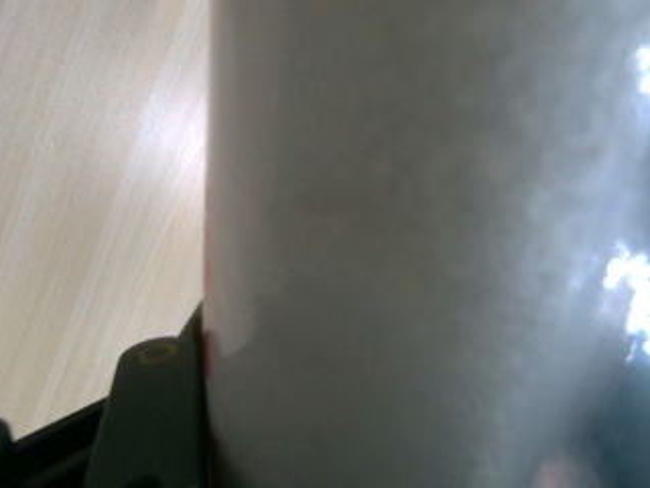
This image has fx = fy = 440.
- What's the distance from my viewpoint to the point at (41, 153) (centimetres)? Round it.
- Estimated at 18 centimetres.
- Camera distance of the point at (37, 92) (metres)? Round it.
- Roughly 0.17 metres from the viewpoint.
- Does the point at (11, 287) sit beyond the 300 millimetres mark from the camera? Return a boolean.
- false
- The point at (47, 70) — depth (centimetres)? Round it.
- It's roughly 17 centimetres from the lens.
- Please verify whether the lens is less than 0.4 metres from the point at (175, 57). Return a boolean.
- true
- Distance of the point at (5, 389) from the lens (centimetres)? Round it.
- Depth: 21 centimetres.
